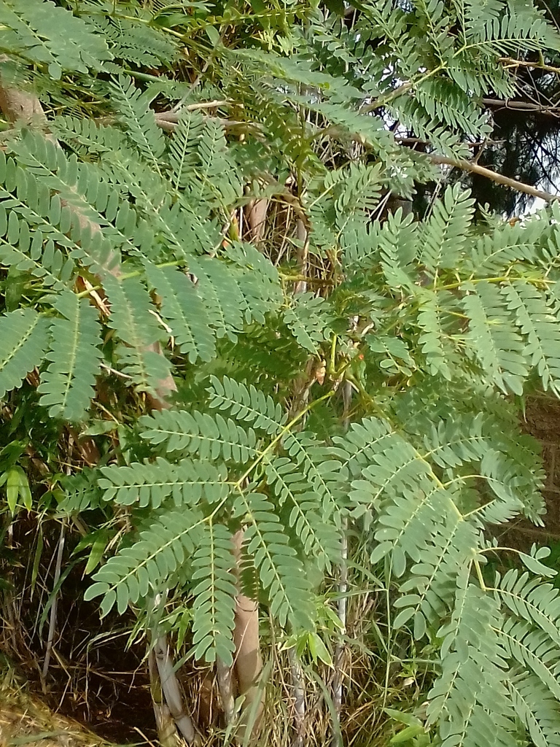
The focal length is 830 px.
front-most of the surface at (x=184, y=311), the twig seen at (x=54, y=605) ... the surface at (x=184, y=311)
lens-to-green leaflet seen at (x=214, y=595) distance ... 0.64 m
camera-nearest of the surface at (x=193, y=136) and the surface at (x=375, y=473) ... the surface at (x=375, y=473)
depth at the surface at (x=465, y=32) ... 0.83 m
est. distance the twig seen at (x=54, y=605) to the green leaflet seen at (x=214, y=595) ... 0.55 m
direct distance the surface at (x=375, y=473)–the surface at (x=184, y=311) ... 0.20 m
